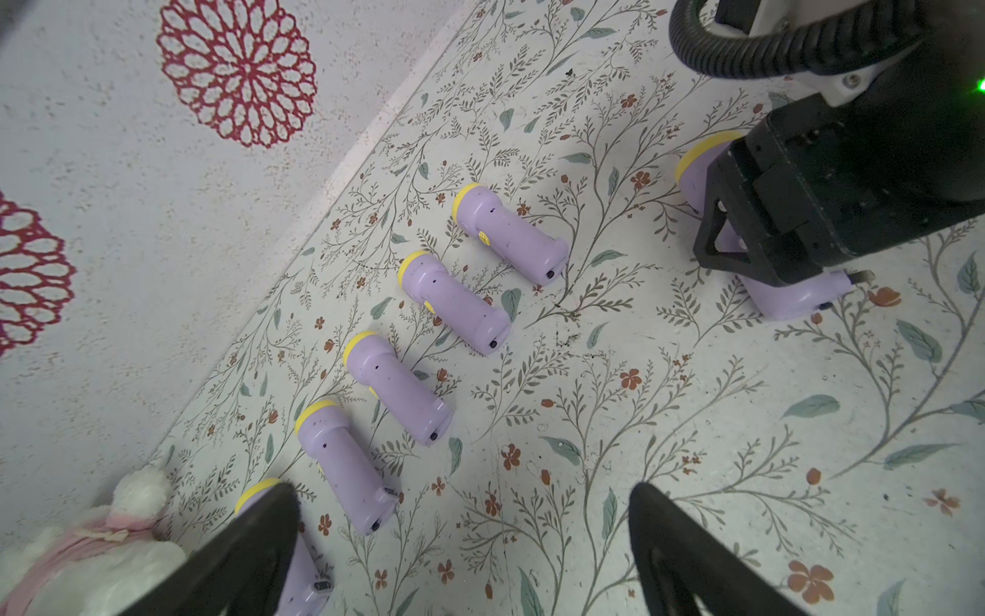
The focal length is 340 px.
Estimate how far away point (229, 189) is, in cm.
46.3
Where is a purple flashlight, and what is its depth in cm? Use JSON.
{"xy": [418, 409], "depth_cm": 28.9}
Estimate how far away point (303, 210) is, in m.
0.532
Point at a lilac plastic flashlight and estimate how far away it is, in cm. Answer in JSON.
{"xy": [367, 499], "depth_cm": 28.4}
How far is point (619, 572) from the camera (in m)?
0.212
